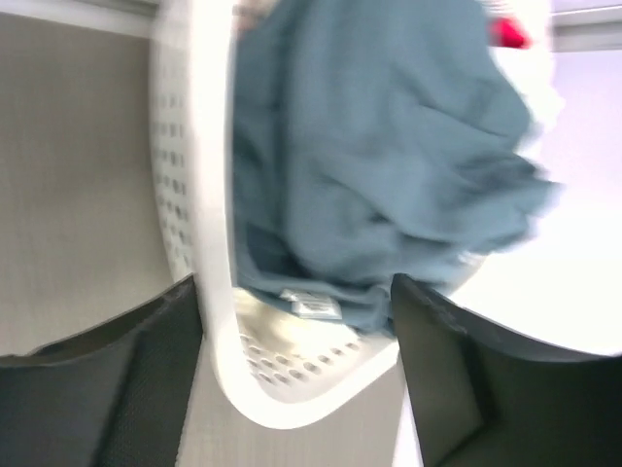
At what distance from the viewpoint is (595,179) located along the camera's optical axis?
0.377 m

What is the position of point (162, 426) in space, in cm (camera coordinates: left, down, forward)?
(4.0, 5.1, 10.1)

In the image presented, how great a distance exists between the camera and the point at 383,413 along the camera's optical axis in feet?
1.544

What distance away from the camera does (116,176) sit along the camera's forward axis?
0.585ft

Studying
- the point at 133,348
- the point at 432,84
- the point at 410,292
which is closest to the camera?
the point at 133,348

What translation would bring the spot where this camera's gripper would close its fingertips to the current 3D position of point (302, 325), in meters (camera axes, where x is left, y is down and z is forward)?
(0.002, 0.033, 0.070)

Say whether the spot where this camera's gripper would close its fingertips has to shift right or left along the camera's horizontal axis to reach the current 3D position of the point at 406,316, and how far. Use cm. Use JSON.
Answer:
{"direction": "right", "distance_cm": 3.6}

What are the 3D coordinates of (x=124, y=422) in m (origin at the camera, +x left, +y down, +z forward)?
(0.039, 0.039, 0.079)

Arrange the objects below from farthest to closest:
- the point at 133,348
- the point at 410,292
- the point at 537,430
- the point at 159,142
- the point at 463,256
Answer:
the point at 463,256 → the point at 159,142 → the point at 410,292 → the point at 133,348 → the point at 537,430

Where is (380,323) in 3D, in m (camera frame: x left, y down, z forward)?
(-0.044, 0.056, 0.242)

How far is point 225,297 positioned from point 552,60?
422 millimetres

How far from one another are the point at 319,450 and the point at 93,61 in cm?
37.6

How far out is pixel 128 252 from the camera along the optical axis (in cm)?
19.2

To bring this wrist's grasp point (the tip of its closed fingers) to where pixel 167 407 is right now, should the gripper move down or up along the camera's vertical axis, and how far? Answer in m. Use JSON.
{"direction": "down", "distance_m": 0.029}

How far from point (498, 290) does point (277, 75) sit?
390 millimetres

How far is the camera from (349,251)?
214mm

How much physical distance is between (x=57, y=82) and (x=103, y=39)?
2.7 cm

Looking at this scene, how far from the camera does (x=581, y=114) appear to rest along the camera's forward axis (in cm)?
37.5

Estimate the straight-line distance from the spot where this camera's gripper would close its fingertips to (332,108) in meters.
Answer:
0.089

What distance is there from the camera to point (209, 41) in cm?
10.0

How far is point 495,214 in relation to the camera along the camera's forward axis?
0.277 metres

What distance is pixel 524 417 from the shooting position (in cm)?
6.3

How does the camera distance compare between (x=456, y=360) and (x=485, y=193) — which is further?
(x=485, y=193)

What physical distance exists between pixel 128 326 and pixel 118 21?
0.140m

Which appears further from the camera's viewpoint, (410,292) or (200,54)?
(410,292)

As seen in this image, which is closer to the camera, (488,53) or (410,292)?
(410,292)

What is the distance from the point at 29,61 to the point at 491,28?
264mm
